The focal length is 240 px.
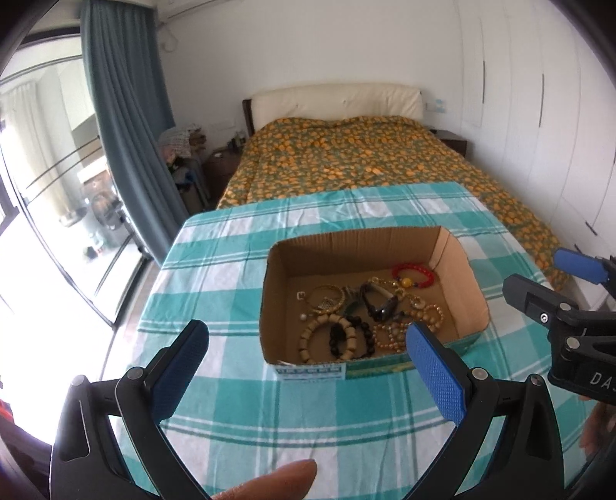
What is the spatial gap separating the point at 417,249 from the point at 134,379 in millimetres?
422

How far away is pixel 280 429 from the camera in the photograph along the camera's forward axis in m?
0.25

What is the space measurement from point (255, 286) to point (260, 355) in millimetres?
140

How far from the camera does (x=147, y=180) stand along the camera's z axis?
134.6 centimetres

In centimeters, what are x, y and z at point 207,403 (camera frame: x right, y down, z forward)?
(-14.3, 21.7, 27.6)

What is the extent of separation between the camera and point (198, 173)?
2.03 m

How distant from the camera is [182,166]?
1844 millimetres

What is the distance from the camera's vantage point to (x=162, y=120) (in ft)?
5.91

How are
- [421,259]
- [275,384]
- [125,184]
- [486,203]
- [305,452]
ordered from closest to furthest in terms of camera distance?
[305,452] → [275,384] → [421,259] → [486,203] → [125,184]

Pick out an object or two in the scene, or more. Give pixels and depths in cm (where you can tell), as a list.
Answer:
- black bead bracelet [369, 340]
- gold bangle [327, 298]
- teal checked tablecloth [231, 276]: 46.0 cm
- cardboard box [457, 269]: 31.9 cm
- red bead bracelet [413, 274]
- wooden bead bracelet [327, 339]

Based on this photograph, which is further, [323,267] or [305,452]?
[323,267]

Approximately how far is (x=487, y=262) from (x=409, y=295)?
0.22 m

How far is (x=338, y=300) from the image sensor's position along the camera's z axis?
37.9 centimetres

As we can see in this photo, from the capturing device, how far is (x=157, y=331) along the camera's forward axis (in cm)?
37.4

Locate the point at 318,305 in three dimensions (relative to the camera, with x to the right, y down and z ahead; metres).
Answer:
(0.020, 0.080, 0.364)

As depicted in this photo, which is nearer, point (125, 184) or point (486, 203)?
point (486, 203)

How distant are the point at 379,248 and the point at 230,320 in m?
0.28

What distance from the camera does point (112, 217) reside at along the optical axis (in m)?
1.67
